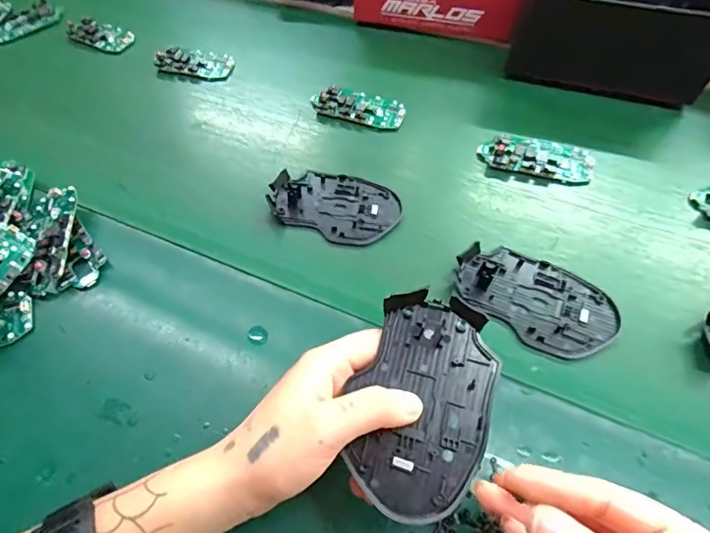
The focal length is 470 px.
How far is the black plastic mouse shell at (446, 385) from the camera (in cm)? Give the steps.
Edges: (427, 288), (385, 516)
Actual span ≈ 12.5 cm
Span in the image = sqrt((427 - 385)^2 + (516 - 288)^2) = 232 px
Depth = focal length * actual span / span in the image = 470 * 12.5 / 232 = 25.3 cm
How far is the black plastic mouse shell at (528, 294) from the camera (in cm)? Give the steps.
Edges: (456, 258), (615, 338)
Actual span ≈ 13.4 cm
Span in the image = sqrt((615 - 456)^2 + (338 - 258)^2) = 178 px
Depth = focal length * actual span / span in the image = 470 * 13.4 / 178 = 35.4 cm
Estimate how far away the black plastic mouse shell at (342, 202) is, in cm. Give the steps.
Edges: (266, 195), (399, 220)
Actual span ≈ 12.2 cm
Span in the image = sqrt((399 - 266)^2 + (220 - 195)^2) = 135 px
Depth = focal length * actual span / span in the image = 470 * 12.2 / 135 = 42.5 cm
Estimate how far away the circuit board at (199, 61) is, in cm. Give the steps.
Edges: (154, 58), (233, 70)
Actual span ≈ 9.5 cm
Span in the image = sqrt((233 - 154)^2 + (70 - 58)^2) = 80 px
Depth = focal length * actual span / span in the image = 470 * 9.5 / 80 = 55.8 cm
